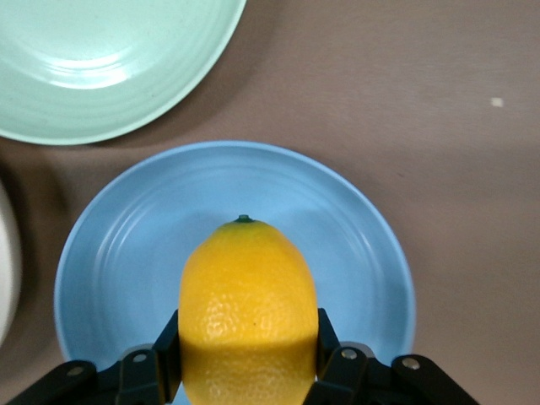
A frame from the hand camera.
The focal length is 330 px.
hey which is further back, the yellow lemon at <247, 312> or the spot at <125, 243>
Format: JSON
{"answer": "spot at <125, 243>"}
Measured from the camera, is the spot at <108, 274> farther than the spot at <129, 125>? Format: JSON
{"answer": true}
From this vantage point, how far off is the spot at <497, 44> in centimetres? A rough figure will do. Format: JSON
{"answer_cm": 17}
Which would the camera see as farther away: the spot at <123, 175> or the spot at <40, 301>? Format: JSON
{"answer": "spot at <40, 301>"}
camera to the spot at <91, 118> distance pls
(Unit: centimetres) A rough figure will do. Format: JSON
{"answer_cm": 16}
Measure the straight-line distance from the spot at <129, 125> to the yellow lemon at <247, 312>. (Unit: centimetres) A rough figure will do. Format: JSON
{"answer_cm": 10}
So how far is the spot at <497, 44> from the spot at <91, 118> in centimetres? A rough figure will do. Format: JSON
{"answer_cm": 22}
